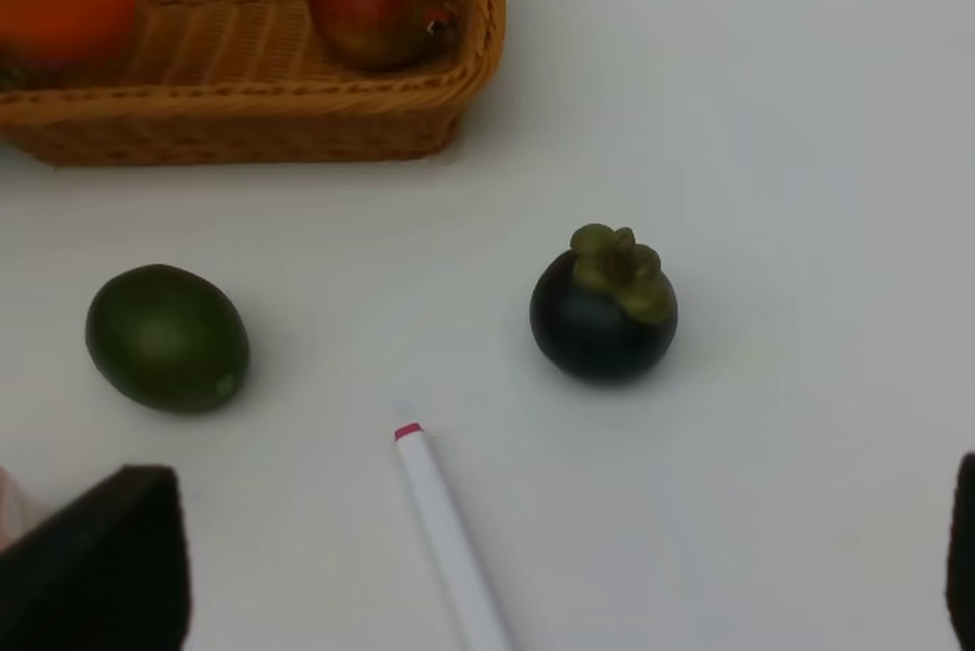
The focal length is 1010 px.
Prompt: wrist camera vertical offset from the gripper's centerline to the marker
Response: Nudge it 18.0 centimeters down.

Prompt: The mangosteen, left or right of the fingertips, and how much?
Response: Approximately 2.3 centimeters to the right.

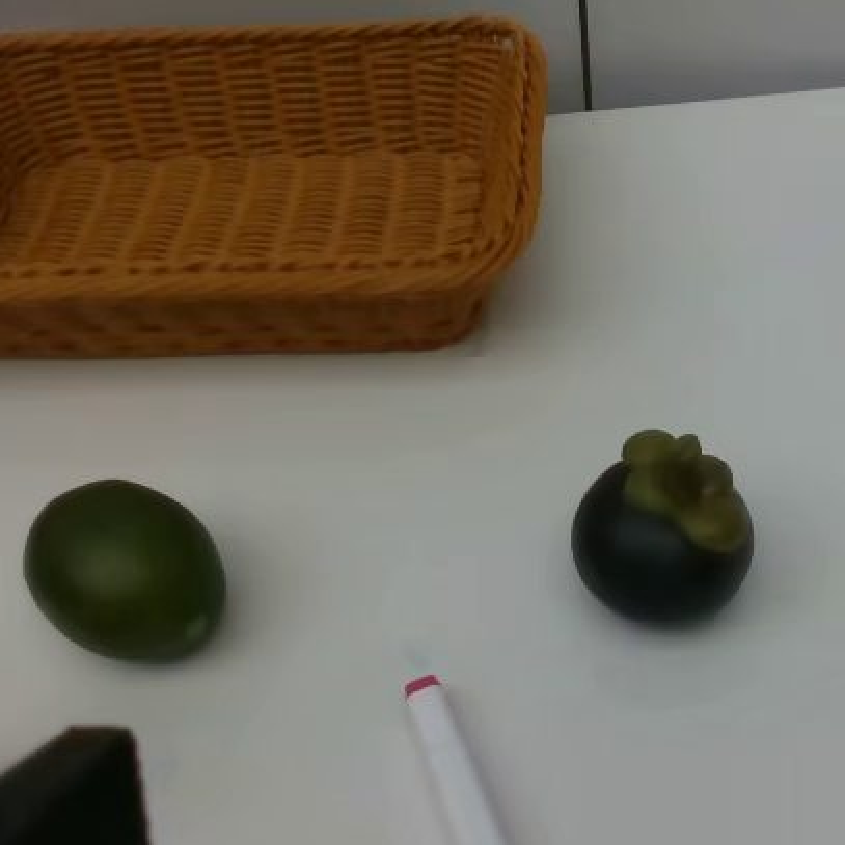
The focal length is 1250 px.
Prompt: The mangosteen, left or right of the fingertips, and how much?
Response: Approximately 2.3 centimeters to the right.

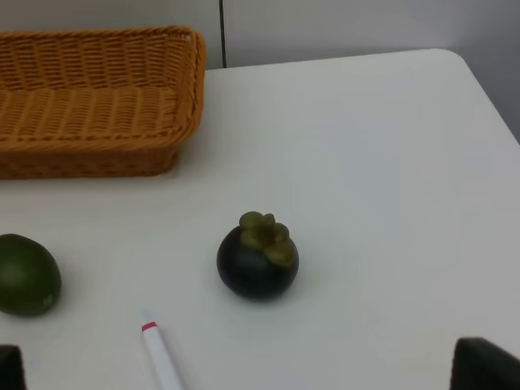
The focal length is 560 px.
Prompt: The mangosteen, left or right of the fingertips, and how much?
Response: Approximately 2.3 centimeters to the right.

